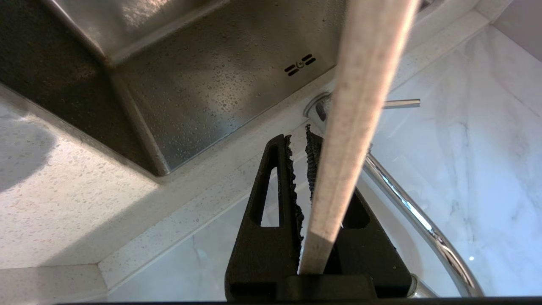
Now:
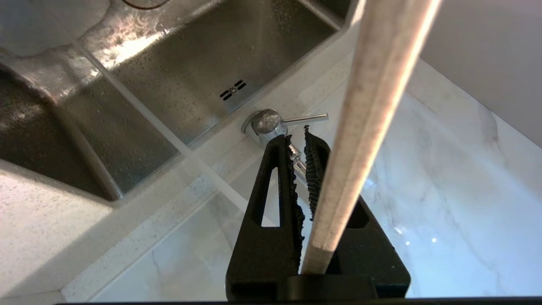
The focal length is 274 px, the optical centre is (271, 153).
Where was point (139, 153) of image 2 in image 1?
[190, 126]
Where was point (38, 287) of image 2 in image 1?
[76, 259]
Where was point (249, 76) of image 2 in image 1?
[320, 51]
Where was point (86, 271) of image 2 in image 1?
[123, 248]
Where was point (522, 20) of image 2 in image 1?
out of view
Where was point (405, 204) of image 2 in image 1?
[492, 221]
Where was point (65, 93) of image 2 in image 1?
[119, 53]
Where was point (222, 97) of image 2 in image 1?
[287, 72]
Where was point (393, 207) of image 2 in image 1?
[476, 222]
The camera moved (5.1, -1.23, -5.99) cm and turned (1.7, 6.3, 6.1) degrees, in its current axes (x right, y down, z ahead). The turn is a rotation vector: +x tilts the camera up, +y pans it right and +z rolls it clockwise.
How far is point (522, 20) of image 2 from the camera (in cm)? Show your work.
In image 1: out of view, so can't triangulate
Depth by eye: about 46.1 cm
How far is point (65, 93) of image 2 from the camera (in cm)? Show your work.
In image 1: (119, 53)
Lens distortion: small
Corrected for the turn = (119, 53) rotated by (-1.7, -6.3, -6.1) degrees = (68, 75)
Shift in y = 75 - 93 = -18 px
Pixels from centre = 75 - 153 = -78 px
Depth = (focal length * move down - pixels from centre * move ahead) / shift = (274 * (-1.23) - (-78) * (-5.99)) / (-18) = (-337.02 - 467.22) / (-18) = -804.24 / (-18) = 44.7 cm
